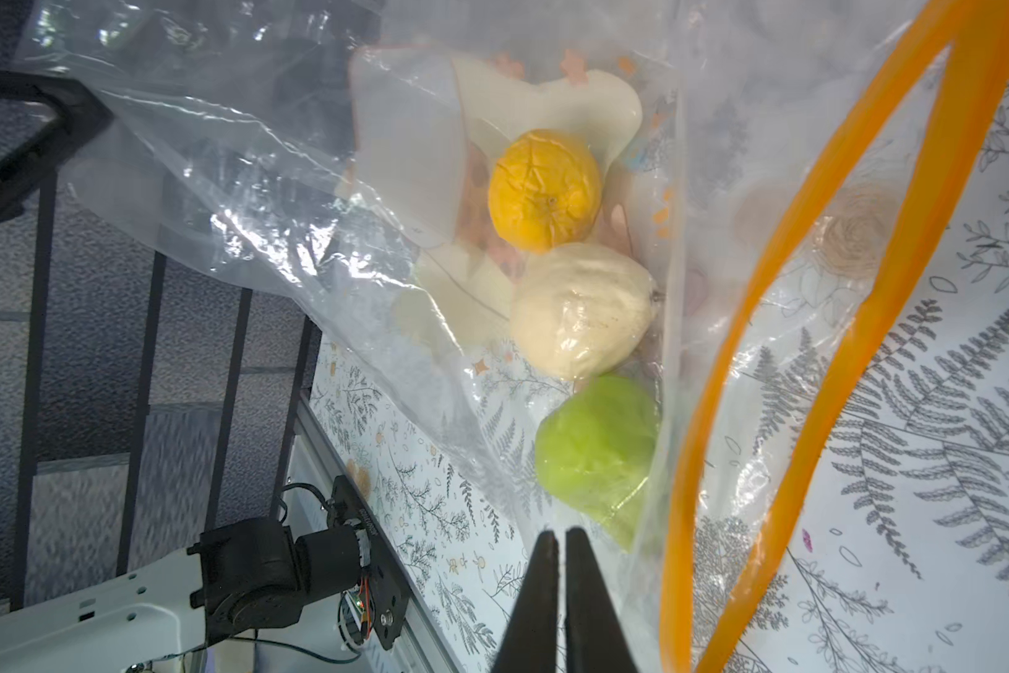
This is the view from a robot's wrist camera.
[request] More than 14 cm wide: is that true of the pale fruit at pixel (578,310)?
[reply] nope
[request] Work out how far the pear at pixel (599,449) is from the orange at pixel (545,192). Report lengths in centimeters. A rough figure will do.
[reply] 13
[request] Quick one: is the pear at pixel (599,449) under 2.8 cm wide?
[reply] nope
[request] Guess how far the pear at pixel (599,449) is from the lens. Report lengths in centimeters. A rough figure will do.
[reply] 20
